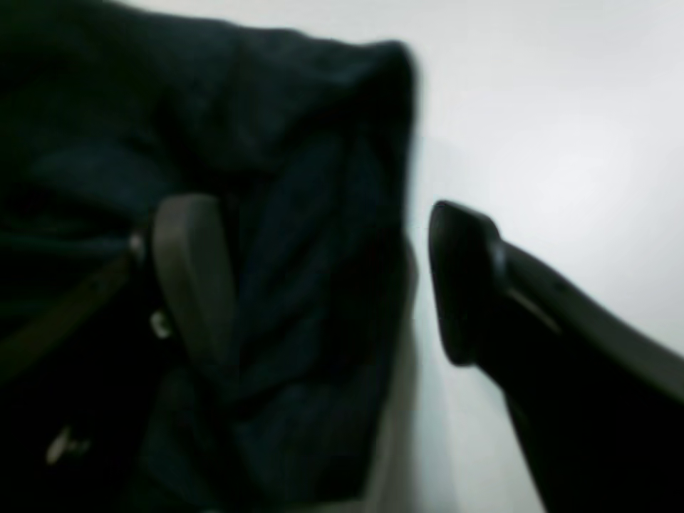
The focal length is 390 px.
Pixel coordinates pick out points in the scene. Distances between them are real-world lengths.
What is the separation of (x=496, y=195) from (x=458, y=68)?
0.04 meters

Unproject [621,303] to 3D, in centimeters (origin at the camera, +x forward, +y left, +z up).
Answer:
(12.4, -8.8, -1.5)

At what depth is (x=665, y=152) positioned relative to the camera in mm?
128

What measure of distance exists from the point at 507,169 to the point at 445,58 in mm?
41

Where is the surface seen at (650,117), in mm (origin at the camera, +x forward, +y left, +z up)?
(129, -100, 45)

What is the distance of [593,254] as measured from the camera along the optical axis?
12.5cm

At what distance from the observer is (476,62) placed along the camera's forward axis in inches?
5.04

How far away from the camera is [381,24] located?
0.419ft

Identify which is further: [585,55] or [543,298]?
[585,55]

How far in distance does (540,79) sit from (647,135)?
0.04 m

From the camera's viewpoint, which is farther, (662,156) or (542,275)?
(662,156)

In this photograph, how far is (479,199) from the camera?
12.4cm

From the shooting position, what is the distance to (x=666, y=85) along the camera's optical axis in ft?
0.43

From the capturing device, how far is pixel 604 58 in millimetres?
130

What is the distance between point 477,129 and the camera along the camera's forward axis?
0.13 meters

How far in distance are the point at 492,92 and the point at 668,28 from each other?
65 millimetres

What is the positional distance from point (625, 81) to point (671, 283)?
6.7cm

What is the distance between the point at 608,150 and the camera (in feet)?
0.42

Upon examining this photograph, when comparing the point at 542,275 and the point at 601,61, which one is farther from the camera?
the point at 601,61

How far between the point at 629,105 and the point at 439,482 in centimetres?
13.4

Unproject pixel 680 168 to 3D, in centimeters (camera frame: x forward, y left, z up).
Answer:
(12.8, -10.9, 2.8)
